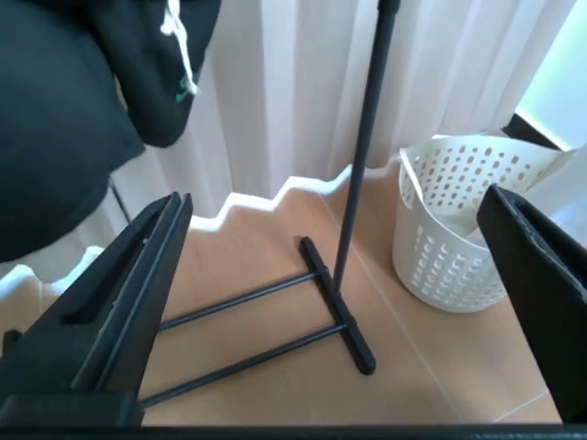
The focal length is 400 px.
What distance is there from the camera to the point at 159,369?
93.6 centimetres

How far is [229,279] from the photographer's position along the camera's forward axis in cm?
109.7

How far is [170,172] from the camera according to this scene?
1.07 m

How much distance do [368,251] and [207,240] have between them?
474mm

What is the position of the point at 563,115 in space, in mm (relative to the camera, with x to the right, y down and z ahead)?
(909, -353, 1311)

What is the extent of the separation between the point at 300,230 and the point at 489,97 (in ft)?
2.67

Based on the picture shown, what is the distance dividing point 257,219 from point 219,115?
34.7cm

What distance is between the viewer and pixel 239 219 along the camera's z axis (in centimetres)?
124.0

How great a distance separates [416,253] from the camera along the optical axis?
933 mm

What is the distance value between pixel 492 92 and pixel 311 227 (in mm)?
783

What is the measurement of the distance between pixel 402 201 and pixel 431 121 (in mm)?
596

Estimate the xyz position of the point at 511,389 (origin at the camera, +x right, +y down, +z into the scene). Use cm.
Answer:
(51.3, 39.8, 91.5)

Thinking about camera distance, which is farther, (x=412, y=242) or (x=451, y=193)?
(x=451, y=193)

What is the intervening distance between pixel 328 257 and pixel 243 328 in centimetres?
31.3

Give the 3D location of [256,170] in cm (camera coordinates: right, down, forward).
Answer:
(-10.8, -14.5, 118.0)

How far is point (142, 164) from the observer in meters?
0.98

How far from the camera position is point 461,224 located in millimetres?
1175

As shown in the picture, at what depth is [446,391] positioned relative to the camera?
91.1 cm

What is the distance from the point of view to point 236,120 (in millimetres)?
1046

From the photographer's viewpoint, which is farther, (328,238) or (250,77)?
(328,238)
